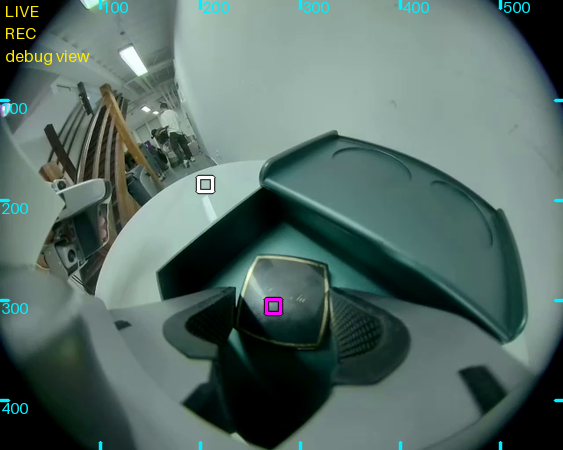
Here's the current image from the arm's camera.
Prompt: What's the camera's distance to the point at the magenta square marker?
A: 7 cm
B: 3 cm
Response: A: 7 cm

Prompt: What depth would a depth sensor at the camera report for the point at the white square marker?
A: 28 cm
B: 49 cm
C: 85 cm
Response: A: 28 cm

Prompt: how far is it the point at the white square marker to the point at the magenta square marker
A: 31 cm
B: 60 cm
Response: A: 31 cm

